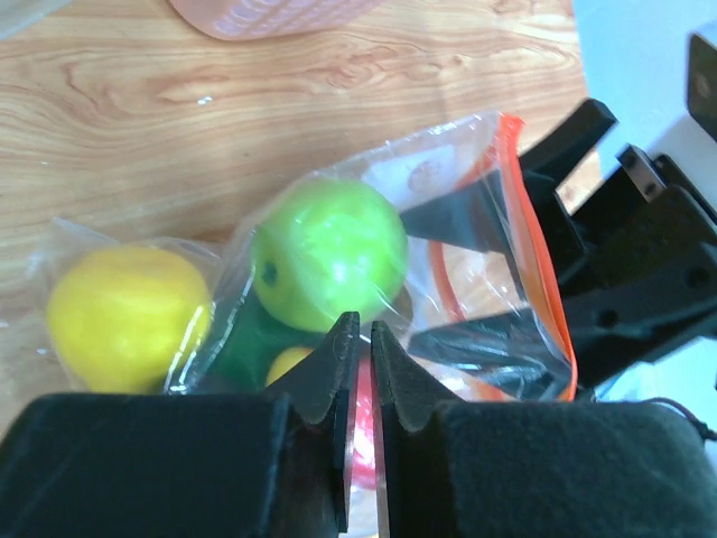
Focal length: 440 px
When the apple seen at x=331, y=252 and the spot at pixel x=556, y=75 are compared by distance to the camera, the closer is the apple seen at x=331, y=252.
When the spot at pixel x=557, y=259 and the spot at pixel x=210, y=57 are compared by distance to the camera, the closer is the spot at pixel x=557, y=259.
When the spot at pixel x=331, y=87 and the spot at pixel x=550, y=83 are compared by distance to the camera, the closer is the spot at pixel x=331, y=87.
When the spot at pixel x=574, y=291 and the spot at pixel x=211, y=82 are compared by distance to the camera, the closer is the spot at pixel x=574, y=291.
